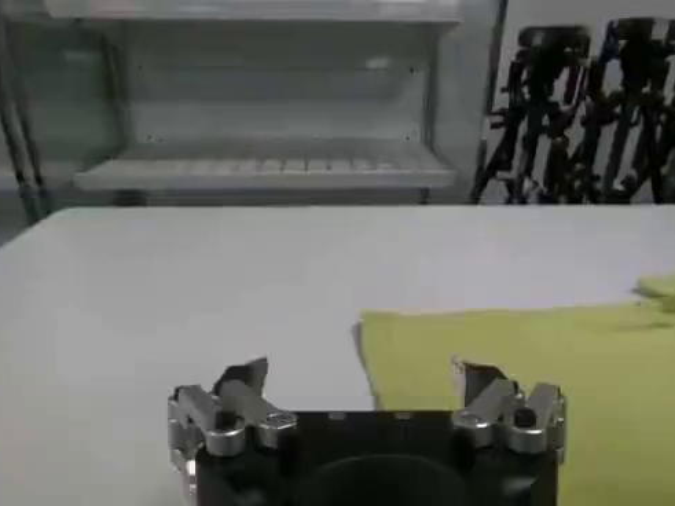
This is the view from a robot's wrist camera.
So which is further, the spot at <564, 178> or the T-shirt @ <553, 371>?
Between the spot at <564, 178> and the T-shirt @ <553, 371>, the more distant from the lens is the spot at <564, 178>.
Let me know the depth of the spot at <135, 96>. Measure in cm. Round it.
From the lens, the spot at <135, 96> is about 134 cm away.
What is the direct line distance between the spot at <479, 271> and the T-shirt @ <553, 371>? Measure in cm. Round it.
Straight-line distance, the spot at <479, 271> to the T-shirt @ <553, 371>: 16 cm.
Which of these is closer to the viewer: the spot at <498, 109> or the spot at <479, 271>?
Measured from the camera, the closer of the spot at <498, 109> and the spot at <479, 271> is the spot at <479, 271>.
If you measured from the camera, would the spot at <301, 312> or the spot at <246, 270> be closer?
Between the spot at <301, 312> and the spot at <246, 270>, the one that comes first in depth is the spot at <301, 312>.
I'm wondering how far the spot at <135, 96> is from the spot at <301, 312>. Measure in cm. Round it.
The distance of the spot at <301, 312> from the spot at <135, 96> is about 121 cm.
The spot at <498, 109> to the spot at <564, 178>, how far? Measure in cm. Round it.
As the crow flies, the spot at <498, 109> to the spot at <564, 178> is 36 cm.
